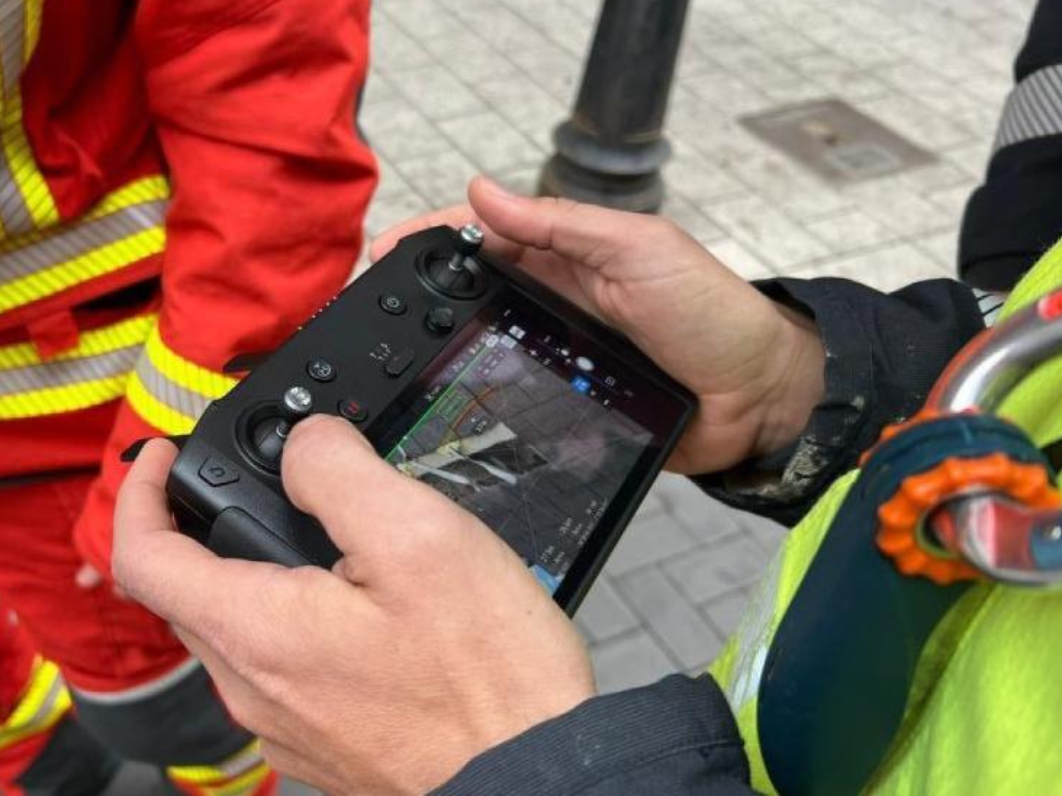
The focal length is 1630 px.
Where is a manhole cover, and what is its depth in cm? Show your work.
Pixel: (836, 141)
Edges: (740, 119), (933, 160)
Size in pixels = sqrt((933 - 740)**2 + (160 - 119)**2) = 197 px
Real size ~ 34.6 cm
Distance = focal length * real size / size in pixels = 1630 * 34.6 / 197 = 286.3 cm
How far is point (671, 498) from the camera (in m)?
1.987
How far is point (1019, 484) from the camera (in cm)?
58.4
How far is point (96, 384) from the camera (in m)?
1.114
